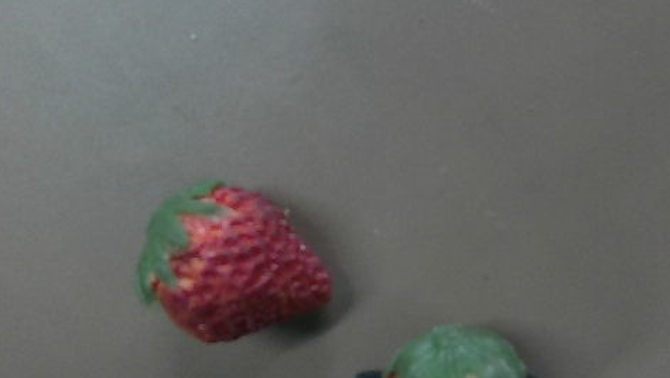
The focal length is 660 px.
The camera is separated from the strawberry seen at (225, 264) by 5 inches.
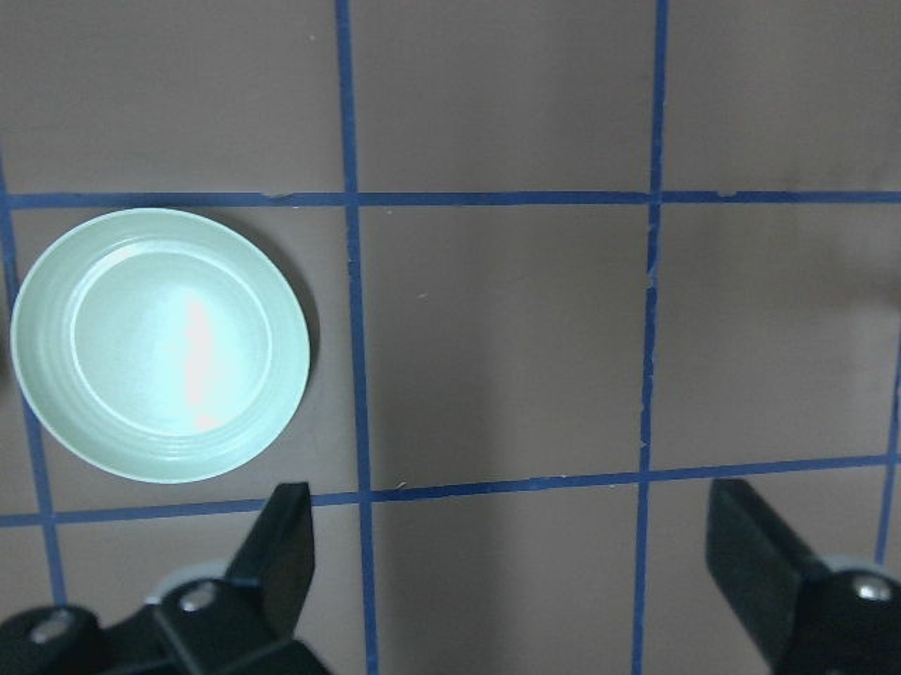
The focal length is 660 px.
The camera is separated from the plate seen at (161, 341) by 19 inches.
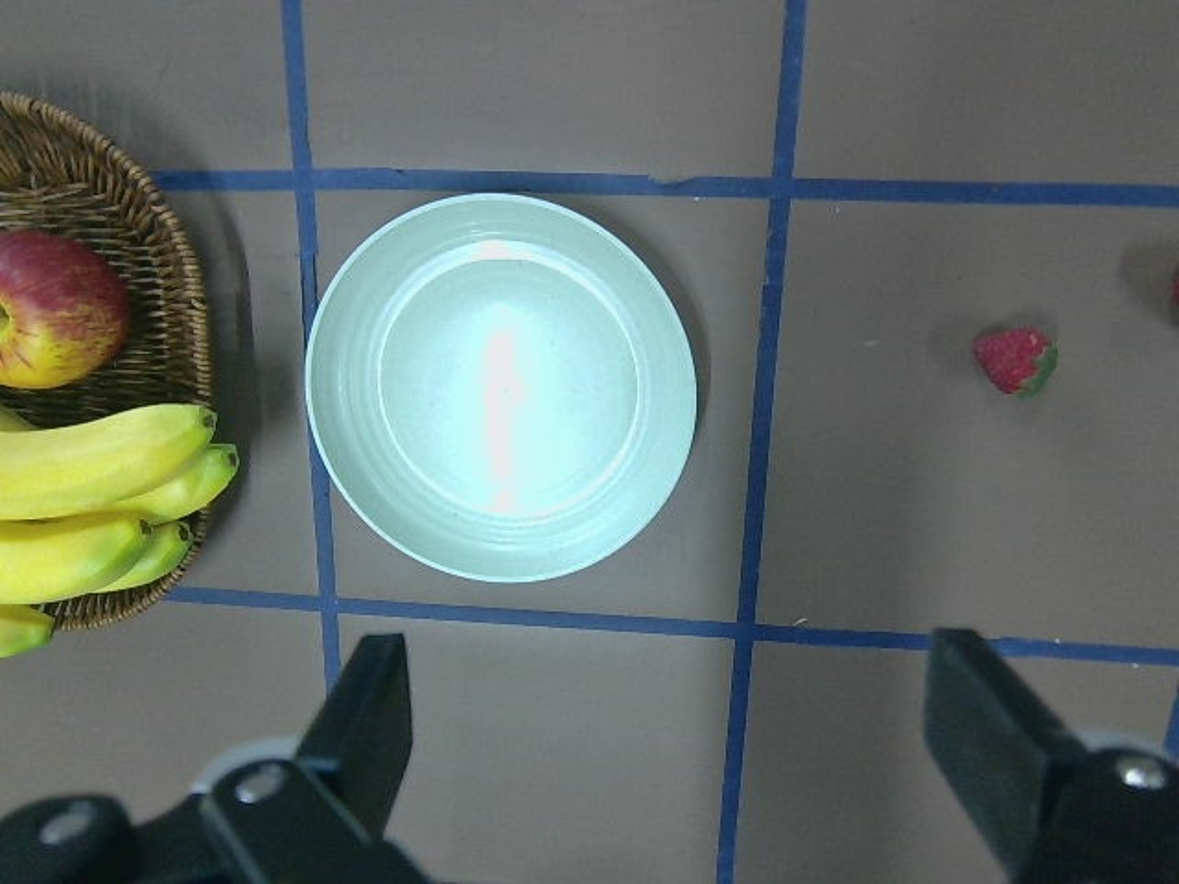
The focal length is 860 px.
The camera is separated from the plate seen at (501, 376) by 18 inches.
